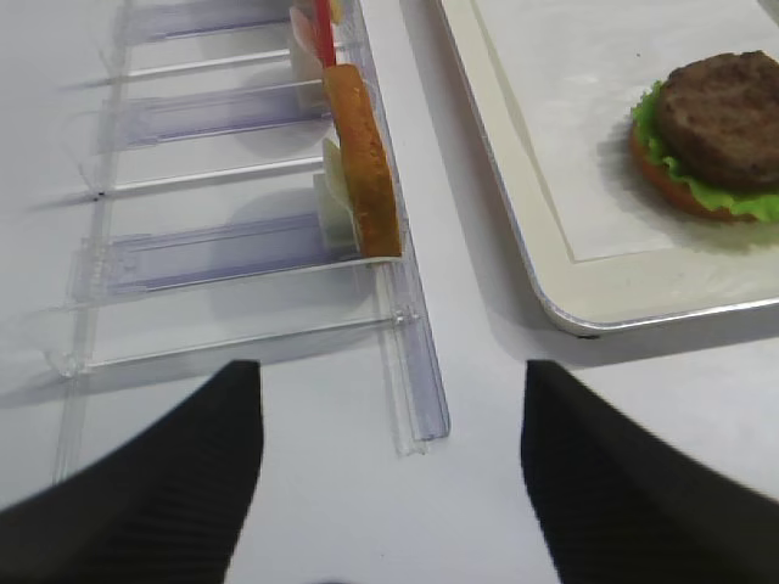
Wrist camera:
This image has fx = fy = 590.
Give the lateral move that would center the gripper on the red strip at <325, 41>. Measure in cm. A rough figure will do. Left by 4 cm.
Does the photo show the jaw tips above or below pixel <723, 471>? Above.
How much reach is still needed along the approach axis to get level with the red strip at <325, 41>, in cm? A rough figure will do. 27 cm.
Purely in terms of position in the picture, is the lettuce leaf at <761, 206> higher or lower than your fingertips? Higher.
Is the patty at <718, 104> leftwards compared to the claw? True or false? False.
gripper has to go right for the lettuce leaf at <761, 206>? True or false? True.
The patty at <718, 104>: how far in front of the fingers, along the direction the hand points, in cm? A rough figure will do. 23 cm.
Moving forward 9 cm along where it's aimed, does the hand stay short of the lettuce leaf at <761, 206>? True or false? True.
